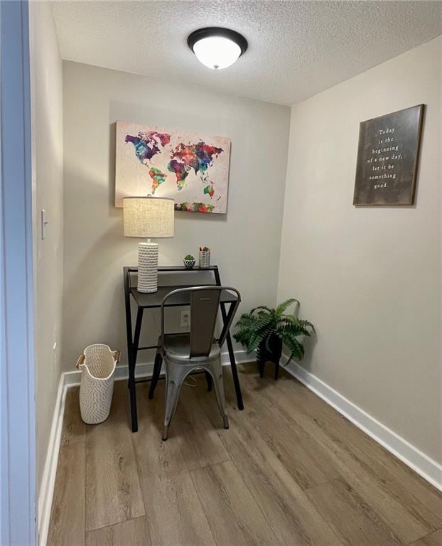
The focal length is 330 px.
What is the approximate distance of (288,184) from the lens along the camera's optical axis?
271 cm

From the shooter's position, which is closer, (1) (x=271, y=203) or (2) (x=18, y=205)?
(2) (x=18, y=205)

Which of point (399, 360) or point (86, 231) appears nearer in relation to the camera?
point (399, 360)

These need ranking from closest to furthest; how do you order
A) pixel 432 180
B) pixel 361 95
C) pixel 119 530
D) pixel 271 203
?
1. pixel 119 530
2. pixel 432 180
3. pixel 361 95
4. pixel 271 203

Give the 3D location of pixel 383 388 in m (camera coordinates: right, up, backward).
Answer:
(0.94, -0.67, -1.91)

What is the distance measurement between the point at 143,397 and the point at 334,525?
1326 mm

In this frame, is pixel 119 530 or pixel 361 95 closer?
pixel 119 530

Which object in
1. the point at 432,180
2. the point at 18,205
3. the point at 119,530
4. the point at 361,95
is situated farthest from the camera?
the point at 361,95

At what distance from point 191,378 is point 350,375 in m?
1.15

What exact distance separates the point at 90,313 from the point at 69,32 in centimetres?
164

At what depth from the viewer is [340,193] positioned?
219 centimetres

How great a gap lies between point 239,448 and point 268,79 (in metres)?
2.26

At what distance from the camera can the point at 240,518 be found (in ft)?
4.56

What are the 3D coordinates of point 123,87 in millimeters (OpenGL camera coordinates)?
(-639, 1215, -2152)

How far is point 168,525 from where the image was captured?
1.34 m

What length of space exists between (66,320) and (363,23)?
2373 millimetres

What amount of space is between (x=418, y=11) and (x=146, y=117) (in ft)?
5.19

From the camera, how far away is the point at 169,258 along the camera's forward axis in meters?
2.45

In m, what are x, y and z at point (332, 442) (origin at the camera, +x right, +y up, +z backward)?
(0.64, -0.97, -1.89)

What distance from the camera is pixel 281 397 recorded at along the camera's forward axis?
2.32 metres

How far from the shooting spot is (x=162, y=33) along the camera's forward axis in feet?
5.45

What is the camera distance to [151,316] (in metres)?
2.46

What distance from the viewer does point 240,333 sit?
2553mm
